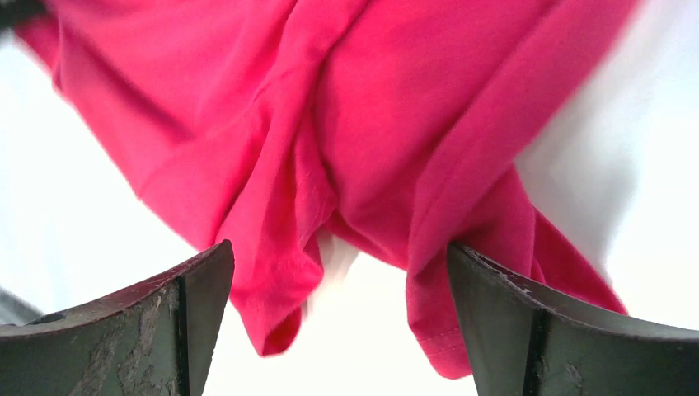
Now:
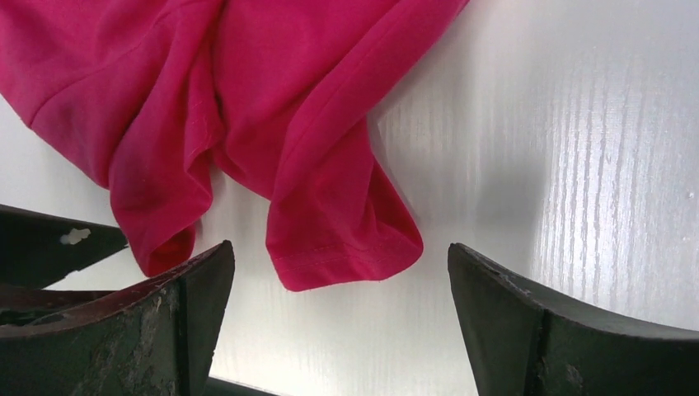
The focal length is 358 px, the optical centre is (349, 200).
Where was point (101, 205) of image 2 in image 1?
hidden
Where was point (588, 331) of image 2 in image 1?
on the gripper
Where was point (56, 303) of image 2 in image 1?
moved
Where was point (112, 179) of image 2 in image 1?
hidden
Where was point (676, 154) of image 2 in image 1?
out of view
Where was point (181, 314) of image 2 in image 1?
on the gripper
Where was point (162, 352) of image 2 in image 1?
on the gripper
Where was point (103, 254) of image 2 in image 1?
hidden
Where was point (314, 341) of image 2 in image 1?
out of view
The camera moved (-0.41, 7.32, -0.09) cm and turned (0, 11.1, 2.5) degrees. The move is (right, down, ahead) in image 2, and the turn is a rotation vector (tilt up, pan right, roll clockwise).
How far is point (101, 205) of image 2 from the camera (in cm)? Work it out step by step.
Match in image 1: hidden, so can't triangulate
Estimated depth ~ 24.3 cm
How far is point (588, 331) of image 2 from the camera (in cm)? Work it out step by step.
Match in image 1: it moves with the camera, so can't triangulate
Estimated depth ~ 6.3 cm
